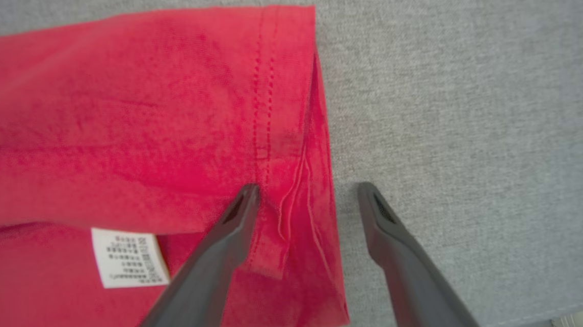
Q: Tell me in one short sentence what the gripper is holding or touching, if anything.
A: The gripper's fingers are at the edge of a piece of fabric, one over it and one just beside it, with no clear grasp visible.
Q: Tell me how far into the scene the spot seen at (481, 141) sits, measured from the camera.
A: 9.9 cm
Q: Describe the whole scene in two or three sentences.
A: A folded piece of red fabric with stitched hems and a small white printed label lies on a grey surface. Two dark gripper fingers reach in from the bottom of the view, near the fabric's right edge.
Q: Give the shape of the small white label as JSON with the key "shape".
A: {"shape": "rectangular"}
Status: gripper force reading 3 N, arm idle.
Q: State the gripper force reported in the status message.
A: 3 N
